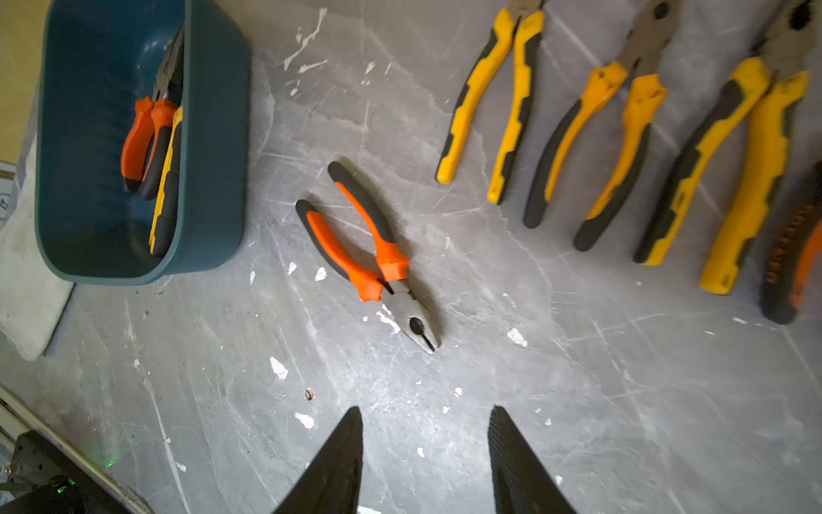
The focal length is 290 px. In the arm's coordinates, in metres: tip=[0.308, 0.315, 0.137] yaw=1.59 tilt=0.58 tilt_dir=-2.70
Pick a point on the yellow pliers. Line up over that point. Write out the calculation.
Yellow pliers: at (760, 79)
Where the gripper would land: (464, 340)
Offset right in the picture ~ 0.171 m
Offset up in the picture ~ 0.152 m
Picture right, in the arm's axes = (cos(yaw), sin(yaw)) = (cos(1.59), sin(1.59)) = (-0.019, 1.000)
Picture up, in the arm's axes = (-sin(yaw), cos(yaw)) = (-1.000, -0.019)
Move = offset right * picture right + offset up * picture up = 0.171 * (-0.019, 1.000) + 0.152 * (-1.000, -0.019) = (-0.155, 0.168) m
Target = tip + move = (0.308, 0.315) + (-0.155, 0.168) = (0.153, 0.483) m
Distance to move = sqrt((-0.155)**2 + 0.168**2) = 0.229 m
Lined up to begin with (within 0.02 m)? 0.229 >= 0.02, so no
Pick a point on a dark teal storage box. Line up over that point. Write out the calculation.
Dark teal storage box: at (107, 38)
Where the gripper would land: (464, 340)
Offset right in the picture ~ -0.318 m
Offset up in the picture ~ 0.245 m
Picture right, in the arm's axes = (cos(yaw), sin(yaw)) = (cos(1.59), sin(1.59)) = (-0.019, 1.000)
Picture up, in the arm's axes = (-sin(yaw), cos(yaw)) = (-1.000, -0.019)
Move = offset right * picture right + offset up * picture up = -0.318 * (-0.019, 1.000) + 0.245 * (-1.000, -0.019) = (-0.239, -0.323) m
Target = tip + move = (0.308, 0.315) + (-0.239, -0.323) = (0.069, -0.008) m
Distance to move = sqrt((-0.239)**2 + (-0.323)**2) = 0.402 m
Lined up to begin with (within 0.02 m)? 0.402 >= 0.02, so no
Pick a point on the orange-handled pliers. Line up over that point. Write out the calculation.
Orange-handled pliers: at (155, 109)
Where the gripper would land: (464, 340)
Offset right in the picture ~ -0.277 m
Offset up in the picture ~ 0.185 m
Picture right, in the arm's axes = (cos(yaw), sin(yaw)) = (cos(1.59), sin(1.59)) = (-0.019, 1.000)
Picture up, in the arm's axes = (-sin(yaw), cos(yaw)) = (-1.000, -0.019)
Move = offset right * picture right + offset up * picture up = -0.277 * (-0.019, 1.000) + 0.185 * (-1.000, -0.019) = (-0.180, -0.281) m
Target = tip + move = (0.308, 0.315) + (-0.180, -0.281) = (0.128, 0.034) m
Distance to move = sqrt((-0.180)**2 + (-0.281)**2) = 0.334 m
Lined up to begin with (within 0.02 m)? 0.334 >= 0.02, so no
